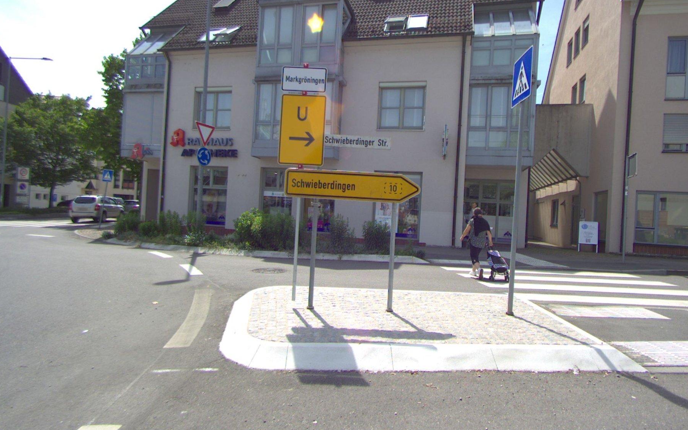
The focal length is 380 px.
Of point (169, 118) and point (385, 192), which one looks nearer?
point (385, 192)

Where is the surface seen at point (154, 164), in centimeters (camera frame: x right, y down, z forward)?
(-942, -242, 1899)

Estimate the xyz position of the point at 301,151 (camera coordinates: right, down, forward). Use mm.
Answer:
(-551, -790, 4891)

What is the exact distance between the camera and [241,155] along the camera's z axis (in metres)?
15.9

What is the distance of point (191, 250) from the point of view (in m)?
11.2

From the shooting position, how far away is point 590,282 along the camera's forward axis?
768 centimetres

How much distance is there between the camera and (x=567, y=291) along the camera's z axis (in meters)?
6.66

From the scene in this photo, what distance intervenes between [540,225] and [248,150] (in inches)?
717

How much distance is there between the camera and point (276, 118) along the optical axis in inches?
195

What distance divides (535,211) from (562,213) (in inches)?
236

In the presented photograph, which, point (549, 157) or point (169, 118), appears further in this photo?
point (549, 157)

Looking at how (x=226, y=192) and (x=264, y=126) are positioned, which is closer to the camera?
(x=264, y=126)

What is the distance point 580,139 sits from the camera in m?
16.2

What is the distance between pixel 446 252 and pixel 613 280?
4.51 m

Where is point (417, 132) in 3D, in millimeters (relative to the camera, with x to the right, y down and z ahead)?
(2770, -2985, 14043)

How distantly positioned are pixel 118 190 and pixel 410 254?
53326mm

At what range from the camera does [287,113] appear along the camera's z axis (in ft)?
16.1

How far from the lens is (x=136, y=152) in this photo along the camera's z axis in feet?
56.8

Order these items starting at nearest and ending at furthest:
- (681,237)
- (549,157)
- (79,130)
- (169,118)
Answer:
(681,237) < (169,118) < (549,157) < (79,130)

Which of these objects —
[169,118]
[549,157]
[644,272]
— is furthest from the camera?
[549,157]

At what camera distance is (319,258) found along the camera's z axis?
33.2ft

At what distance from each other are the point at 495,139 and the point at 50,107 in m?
36.1

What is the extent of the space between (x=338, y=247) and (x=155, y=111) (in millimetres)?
11782
